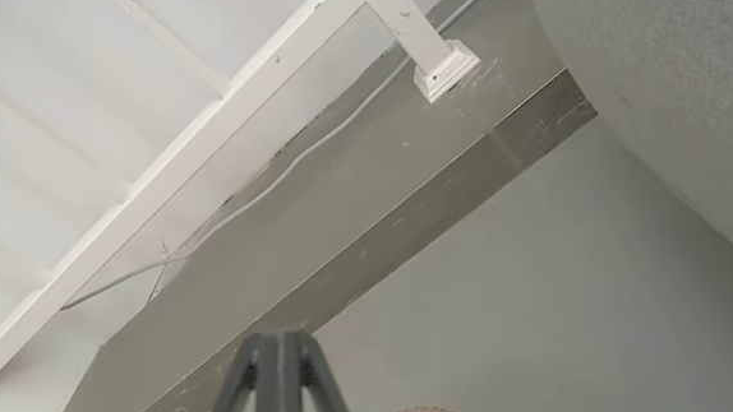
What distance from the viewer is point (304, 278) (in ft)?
2.560

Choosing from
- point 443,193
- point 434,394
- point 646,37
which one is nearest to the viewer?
point 646,37

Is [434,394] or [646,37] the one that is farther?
[434,394]

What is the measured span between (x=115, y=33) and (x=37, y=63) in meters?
0.131

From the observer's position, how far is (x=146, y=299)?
110.3 cm

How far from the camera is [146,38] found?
3.141 ft

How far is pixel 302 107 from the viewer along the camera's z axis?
1.063 metres

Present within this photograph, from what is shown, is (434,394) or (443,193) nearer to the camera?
(434,394)

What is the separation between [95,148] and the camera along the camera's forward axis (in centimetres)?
101.8

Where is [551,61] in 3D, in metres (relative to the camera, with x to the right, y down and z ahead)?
(0.189, -0.148, 0.728)

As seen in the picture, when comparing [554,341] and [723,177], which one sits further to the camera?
[554,341]

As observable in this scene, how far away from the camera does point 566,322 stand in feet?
1.982

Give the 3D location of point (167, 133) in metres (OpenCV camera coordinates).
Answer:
(-0.334, -0.124, 1.044)

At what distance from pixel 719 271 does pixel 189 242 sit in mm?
810

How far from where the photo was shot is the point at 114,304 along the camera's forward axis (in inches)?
42.12

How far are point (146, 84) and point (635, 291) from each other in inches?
30.11

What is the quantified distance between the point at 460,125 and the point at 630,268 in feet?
0.836

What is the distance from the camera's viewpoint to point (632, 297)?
0.579 meters

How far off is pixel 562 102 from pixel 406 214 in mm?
199

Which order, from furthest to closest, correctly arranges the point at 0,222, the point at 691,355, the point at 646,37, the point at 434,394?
the point at 0,222, the point at 434,394, the point at 691,355, the point at 646,37

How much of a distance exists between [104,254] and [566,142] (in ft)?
1.980

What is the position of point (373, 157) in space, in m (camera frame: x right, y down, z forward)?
(0.006, -0.061, 0.848)

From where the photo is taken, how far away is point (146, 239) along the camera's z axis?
108.3 centimetres
